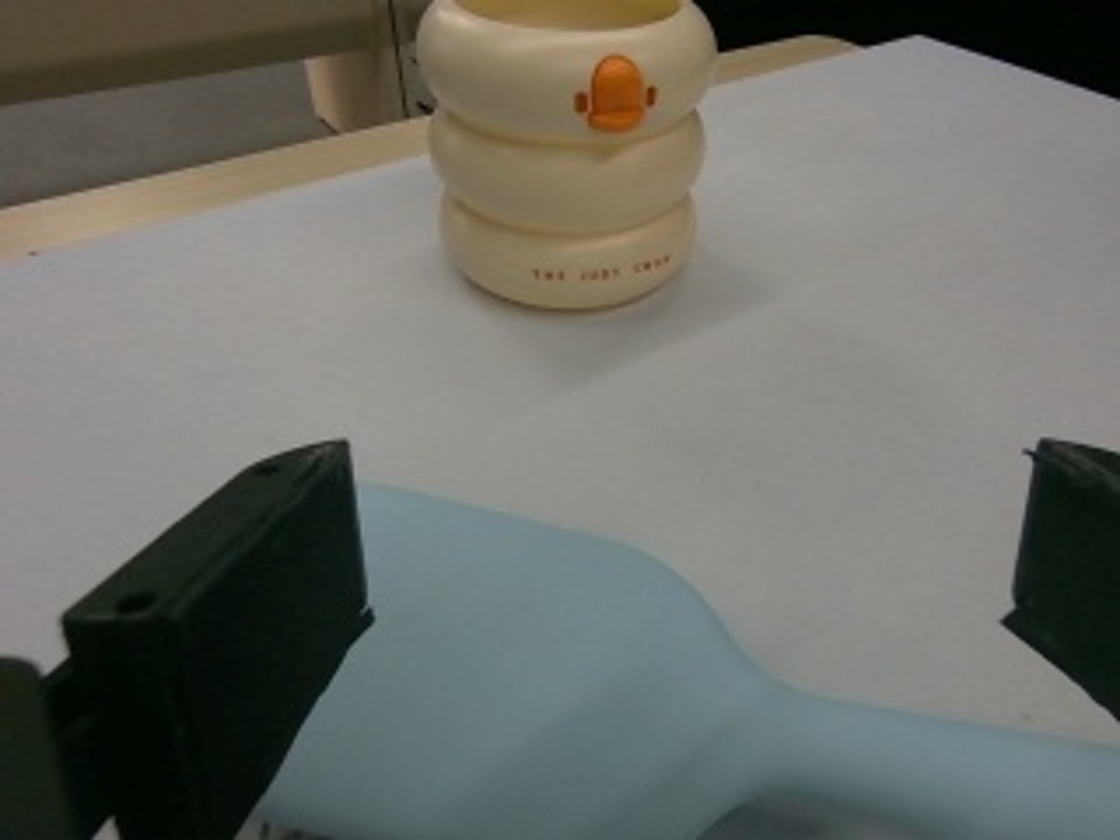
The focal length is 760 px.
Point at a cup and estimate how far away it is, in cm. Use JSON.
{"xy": [568, 148], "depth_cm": 24.6}
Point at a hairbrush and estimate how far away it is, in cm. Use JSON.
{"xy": [589, 684], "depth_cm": 18.3}
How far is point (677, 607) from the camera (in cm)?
20.2
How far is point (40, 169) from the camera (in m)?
1.497
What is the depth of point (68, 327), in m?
0.269
